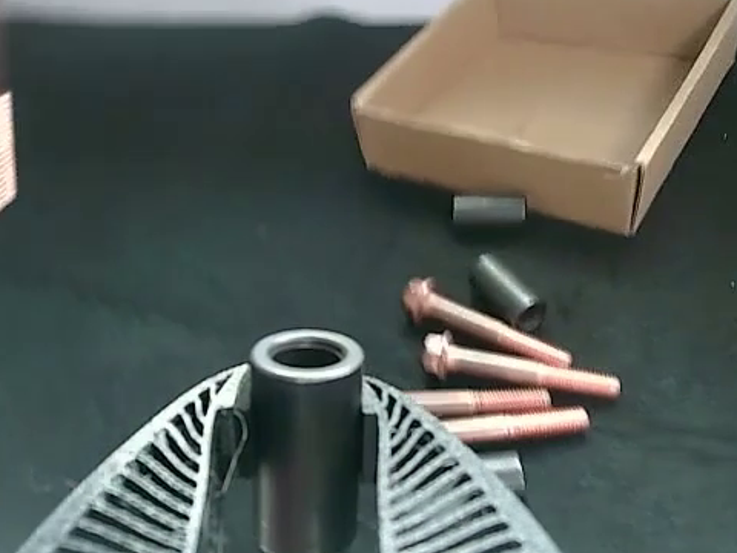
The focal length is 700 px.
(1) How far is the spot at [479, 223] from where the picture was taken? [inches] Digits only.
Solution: 13.8
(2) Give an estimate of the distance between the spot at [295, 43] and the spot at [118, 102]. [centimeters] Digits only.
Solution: 14.5
